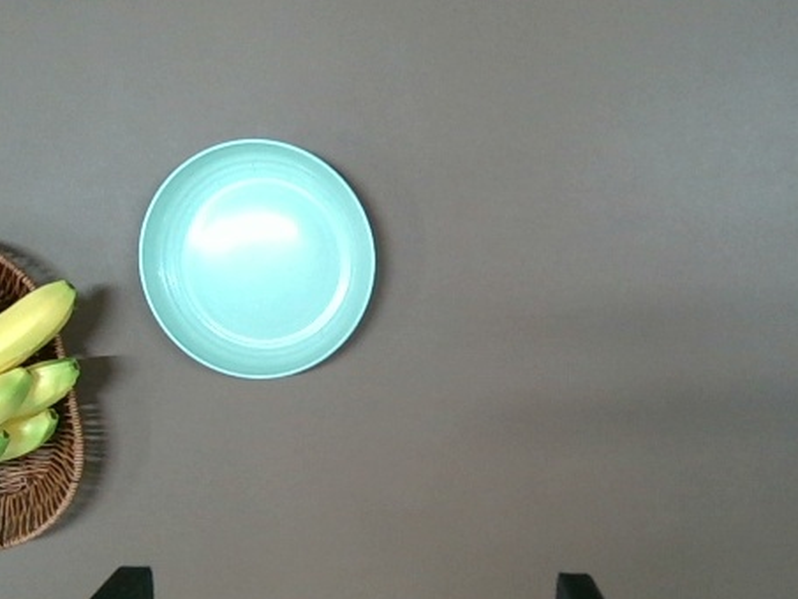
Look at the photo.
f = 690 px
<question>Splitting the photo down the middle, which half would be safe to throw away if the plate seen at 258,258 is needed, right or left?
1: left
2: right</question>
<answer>2: right</answer>
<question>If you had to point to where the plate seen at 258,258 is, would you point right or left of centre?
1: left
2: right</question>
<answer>1: left</answer>
